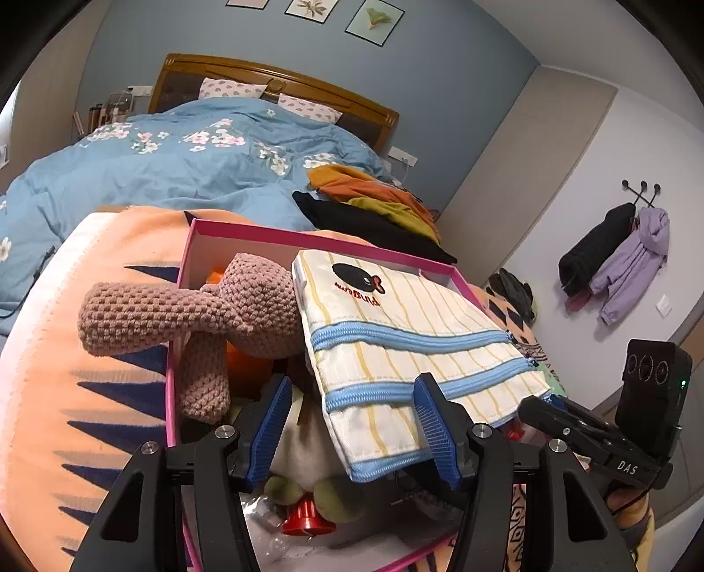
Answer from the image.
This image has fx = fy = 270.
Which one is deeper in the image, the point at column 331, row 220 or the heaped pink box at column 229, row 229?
That would be the point at column 331, row 220.
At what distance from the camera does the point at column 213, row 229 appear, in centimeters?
Roughly 18.3 centimeters.
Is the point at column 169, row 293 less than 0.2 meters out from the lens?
Yes
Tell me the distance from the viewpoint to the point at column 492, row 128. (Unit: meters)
The depth is 1.690 meters.
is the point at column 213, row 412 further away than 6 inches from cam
No
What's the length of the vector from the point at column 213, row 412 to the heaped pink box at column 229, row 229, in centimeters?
About 13.9 centimeters apart.
